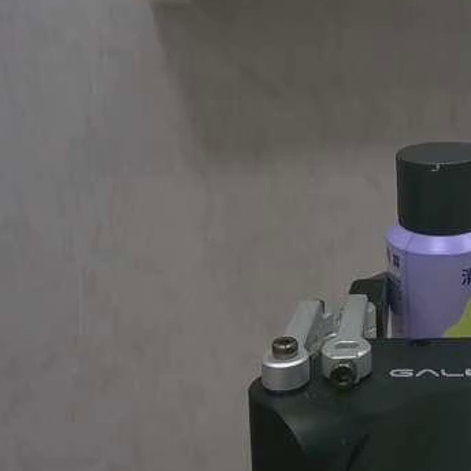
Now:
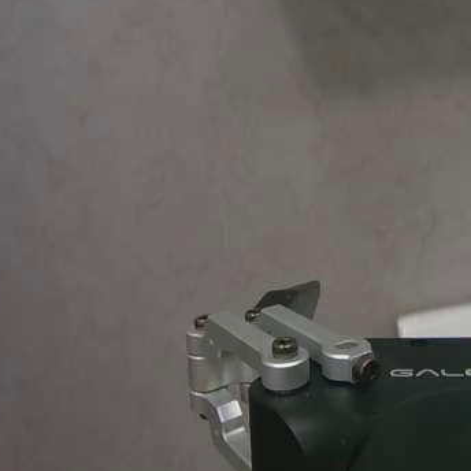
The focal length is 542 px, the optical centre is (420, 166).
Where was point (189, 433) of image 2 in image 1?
out of view
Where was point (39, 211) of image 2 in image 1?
out of view
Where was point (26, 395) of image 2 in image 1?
out of view
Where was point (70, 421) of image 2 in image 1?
out of view
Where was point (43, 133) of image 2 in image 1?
out of view
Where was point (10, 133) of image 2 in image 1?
out of view
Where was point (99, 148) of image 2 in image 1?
out of view
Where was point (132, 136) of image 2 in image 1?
out of view
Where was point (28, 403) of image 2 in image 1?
out of view
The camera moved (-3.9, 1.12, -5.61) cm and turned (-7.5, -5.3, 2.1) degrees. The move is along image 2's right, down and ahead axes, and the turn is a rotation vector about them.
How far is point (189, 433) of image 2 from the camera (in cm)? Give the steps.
In image 1: out of view, so can't triangulate
Depth ≈ 57.5 cm
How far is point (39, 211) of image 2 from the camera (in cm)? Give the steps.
In image 1: out of view, so can't triangulate
Depth ≈ 48.7 cm
